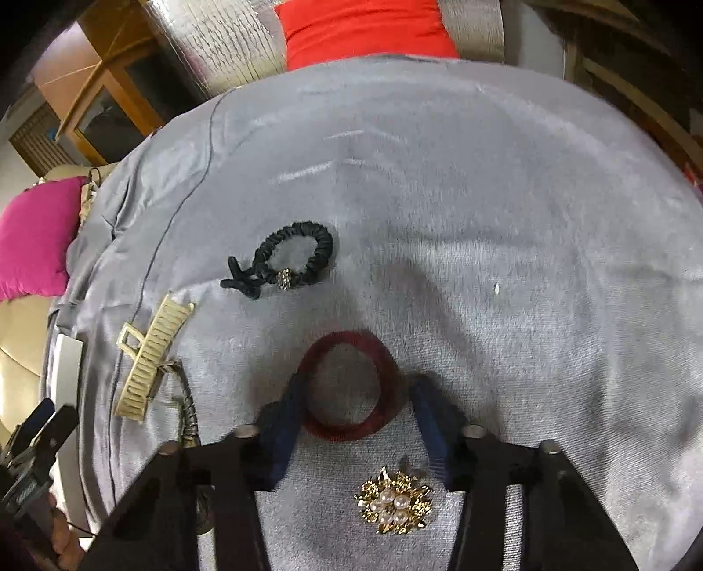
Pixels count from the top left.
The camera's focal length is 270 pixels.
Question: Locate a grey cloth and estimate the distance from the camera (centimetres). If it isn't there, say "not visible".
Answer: 505,220, 15.0 cm

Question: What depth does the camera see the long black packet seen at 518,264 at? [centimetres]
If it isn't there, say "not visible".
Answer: not visible

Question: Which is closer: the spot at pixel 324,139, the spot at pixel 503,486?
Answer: the spot at pixel 503,486

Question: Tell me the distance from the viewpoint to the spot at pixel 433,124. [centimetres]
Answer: 21.7 cm

